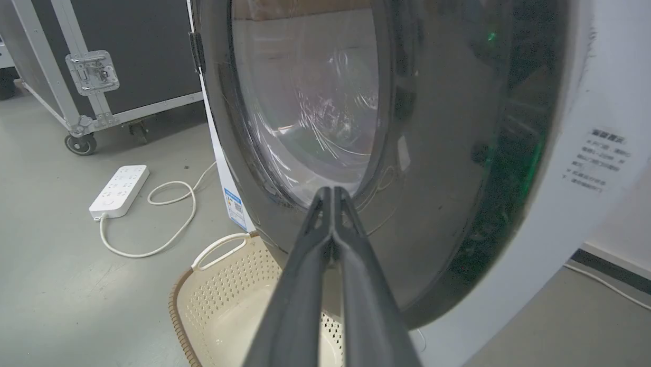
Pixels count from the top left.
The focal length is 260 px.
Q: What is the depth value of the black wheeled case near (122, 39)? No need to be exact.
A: 839 mm
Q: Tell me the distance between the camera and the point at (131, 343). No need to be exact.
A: 491 mm
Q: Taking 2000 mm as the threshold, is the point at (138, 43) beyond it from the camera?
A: no
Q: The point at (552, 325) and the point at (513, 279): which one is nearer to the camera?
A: the point at (513, 279)
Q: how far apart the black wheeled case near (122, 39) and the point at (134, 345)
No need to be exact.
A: 929 mm
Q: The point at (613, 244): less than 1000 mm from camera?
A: yes
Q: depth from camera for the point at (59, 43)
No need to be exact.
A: 716 mm
